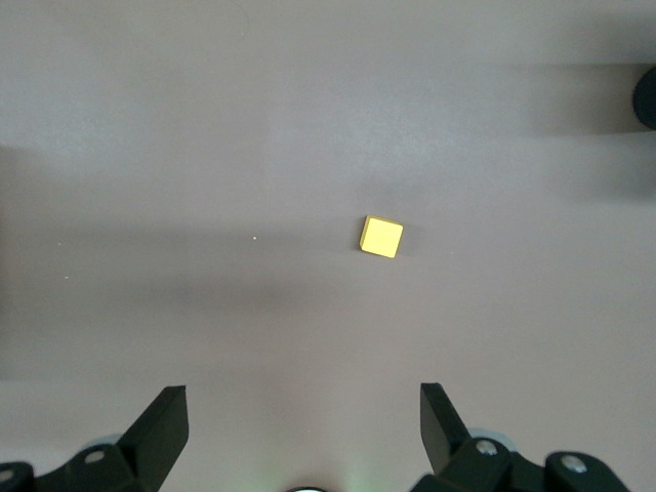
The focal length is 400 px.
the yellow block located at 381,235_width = 5 cm
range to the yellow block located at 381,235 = 58 cm
